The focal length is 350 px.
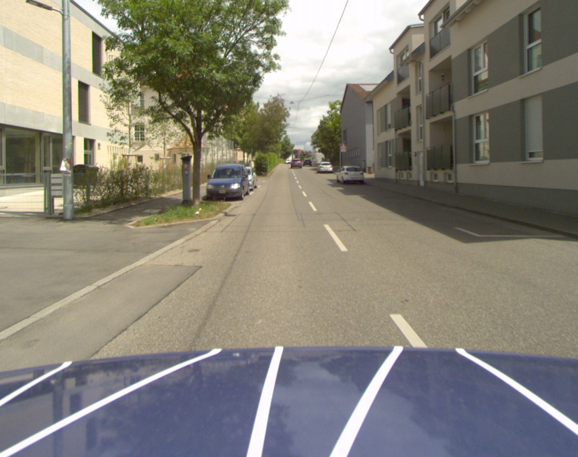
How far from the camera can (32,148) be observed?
20824 mm

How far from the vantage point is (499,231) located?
369 inches

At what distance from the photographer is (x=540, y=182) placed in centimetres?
1123

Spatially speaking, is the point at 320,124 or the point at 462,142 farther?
the point at 320,124

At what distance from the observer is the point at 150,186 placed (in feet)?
52.4

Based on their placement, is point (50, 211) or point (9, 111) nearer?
point (50, 211)

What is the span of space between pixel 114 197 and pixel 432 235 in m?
10.5

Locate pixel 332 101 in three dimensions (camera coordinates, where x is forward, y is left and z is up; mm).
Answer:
(70359, -9046, 26333)

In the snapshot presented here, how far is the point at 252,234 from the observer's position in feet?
29.9

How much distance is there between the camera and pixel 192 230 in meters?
9.50

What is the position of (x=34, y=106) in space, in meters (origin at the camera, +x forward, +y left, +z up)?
(16.97, 13.05, 6.21)

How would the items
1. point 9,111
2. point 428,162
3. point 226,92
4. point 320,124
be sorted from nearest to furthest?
point 226,92 < point 9,111 < point 428,162 < point 320,124

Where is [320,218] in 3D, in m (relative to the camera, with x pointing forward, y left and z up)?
(11.51, -1.01, 0.37)

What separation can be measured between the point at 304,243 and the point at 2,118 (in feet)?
52.4

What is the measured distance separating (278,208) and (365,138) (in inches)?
1282

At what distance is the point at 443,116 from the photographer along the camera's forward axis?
17.4m

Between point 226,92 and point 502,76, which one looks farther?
point 502,76

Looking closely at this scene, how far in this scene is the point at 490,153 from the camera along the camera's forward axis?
13.6 meters

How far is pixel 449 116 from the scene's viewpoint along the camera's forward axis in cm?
1681

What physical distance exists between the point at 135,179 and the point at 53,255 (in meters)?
8.29

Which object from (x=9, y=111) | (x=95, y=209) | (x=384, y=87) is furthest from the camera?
(x=384, y=87)

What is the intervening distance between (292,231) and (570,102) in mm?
8544

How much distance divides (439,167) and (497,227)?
9.06 metres
